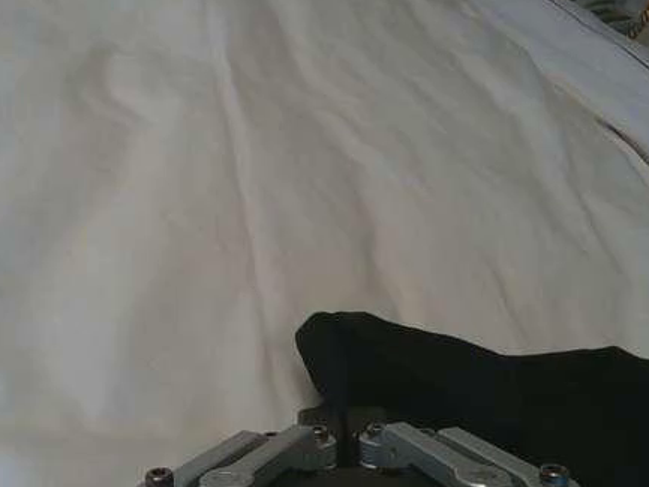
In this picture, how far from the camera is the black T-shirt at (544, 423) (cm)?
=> 28.5
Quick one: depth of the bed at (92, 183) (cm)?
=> 29.1
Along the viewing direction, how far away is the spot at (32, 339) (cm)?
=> 21.6
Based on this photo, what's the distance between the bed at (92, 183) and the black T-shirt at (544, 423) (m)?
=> 0.251
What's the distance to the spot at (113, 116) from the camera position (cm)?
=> 34.4
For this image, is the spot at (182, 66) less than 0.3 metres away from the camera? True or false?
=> False
